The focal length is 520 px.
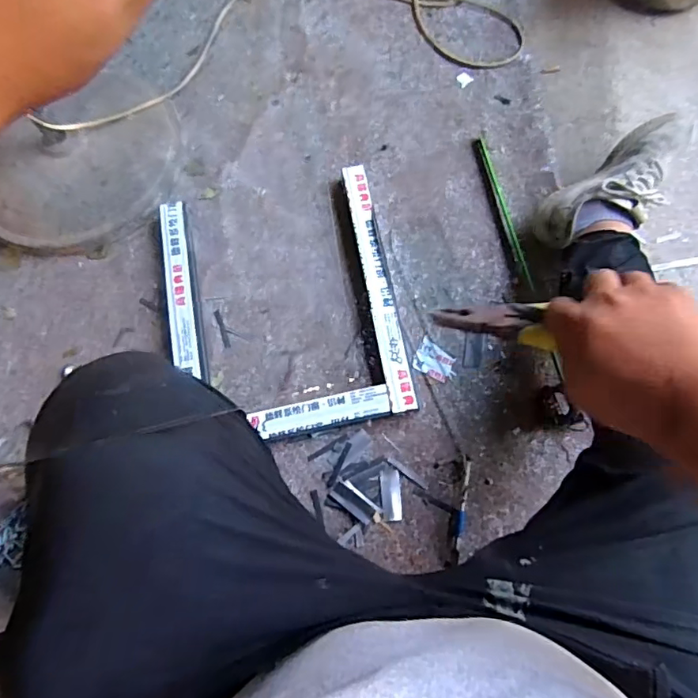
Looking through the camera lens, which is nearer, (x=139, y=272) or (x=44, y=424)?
(x=44, y=424)

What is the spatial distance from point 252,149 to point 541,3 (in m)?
0.71

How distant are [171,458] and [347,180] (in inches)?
28.83

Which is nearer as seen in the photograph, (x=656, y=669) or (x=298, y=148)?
(x=656, y=669)

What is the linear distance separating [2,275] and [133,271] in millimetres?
261

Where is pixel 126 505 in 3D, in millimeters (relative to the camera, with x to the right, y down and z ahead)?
(-156, 109, 371)

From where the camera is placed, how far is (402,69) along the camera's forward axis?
1.09 meters

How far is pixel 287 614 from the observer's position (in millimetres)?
411

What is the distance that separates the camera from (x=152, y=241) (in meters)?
1.00

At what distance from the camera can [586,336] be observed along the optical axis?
350 mm

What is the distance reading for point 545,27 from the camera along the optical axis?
1.08m

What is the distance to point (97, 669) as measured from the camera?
35.6 centimetres

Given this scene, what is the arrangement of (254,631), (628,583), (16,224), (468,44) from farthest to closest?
(468,44) → (16,224) → (628,583) → (254,631)

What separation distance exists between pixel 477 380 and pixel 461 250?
0.824 feet

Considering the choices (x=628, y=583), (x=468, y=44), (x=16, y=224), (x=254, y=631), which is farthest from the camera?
(x=468, y=44)

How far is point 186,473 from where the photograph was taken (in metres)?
0.40

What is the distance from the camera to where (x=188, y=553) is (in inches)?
15.33

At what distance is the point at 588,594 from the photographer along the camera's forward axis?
0.46m

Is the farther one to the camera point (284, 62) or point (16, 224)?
point (284, 62)

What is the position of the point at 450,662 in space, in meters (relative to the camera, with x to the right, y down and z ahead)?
(0.063, 0.194, 0.324)

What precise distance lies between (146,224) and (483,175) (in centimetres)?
65.5

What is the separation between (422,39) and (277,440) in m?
0.90

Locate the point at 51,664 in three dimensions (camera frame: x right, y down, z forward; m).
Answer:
(-0.194, 0.206, 0.349)
